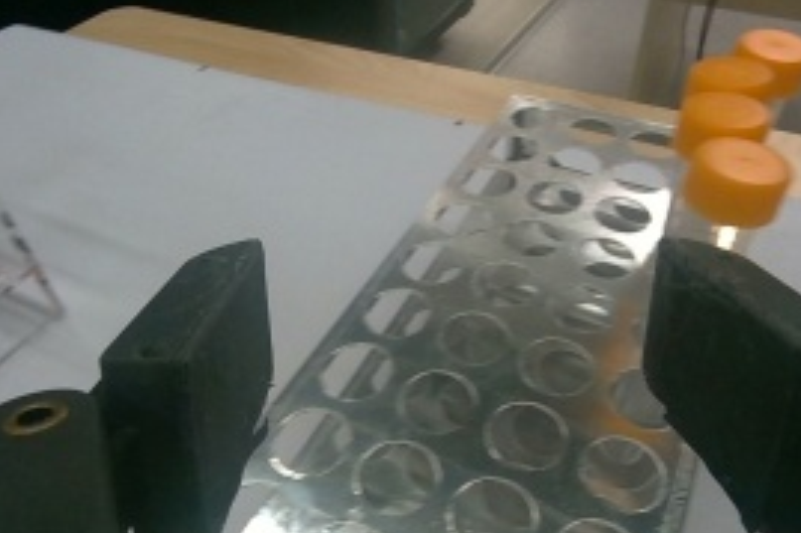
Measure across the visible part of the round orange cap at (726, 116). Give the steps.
Real size ≈ 2.1 cm
Endpoints: (676, 128), (766, 108)
Size in the image = √((766 - 676)² + (128 - 108)²) = 92 px
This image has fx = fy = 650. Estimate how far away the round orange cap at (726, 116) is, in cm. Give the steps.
Distance = focal length × real size / size in the image = 650 × 2.1 / 92 = 14.8 cm
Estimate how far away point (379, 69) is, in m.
0.492
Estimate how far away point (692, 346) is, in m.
0.091
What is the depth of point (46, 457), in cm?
6.2
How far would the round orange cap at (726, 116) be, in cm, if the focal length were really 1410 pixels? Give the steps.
Distance = focal length × real size / size in the image = 1410 × 2.1 / 92 = 32.2 cm
